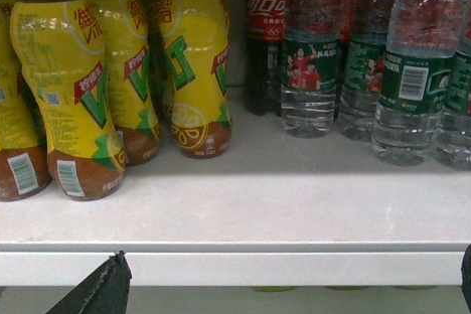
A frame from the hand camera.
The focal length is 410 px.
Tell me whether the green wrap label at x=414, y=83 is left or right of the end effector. Right.
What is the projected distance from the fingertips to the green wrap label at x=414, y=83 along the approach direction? 11.9 inches.
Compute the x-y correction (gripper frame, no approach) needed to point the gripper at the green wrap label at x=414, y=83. 5.6 inches right; 1.7 inches down.
